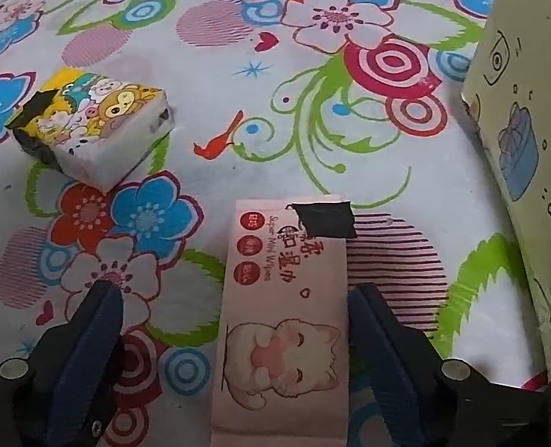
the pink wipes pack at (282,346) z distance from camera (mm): 119
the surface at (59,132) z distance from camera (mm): 153
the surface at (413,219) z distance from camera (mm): 145
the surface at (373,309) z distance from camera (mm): 104
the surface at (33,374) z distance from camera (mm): 72
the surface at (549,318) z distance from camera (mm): 102
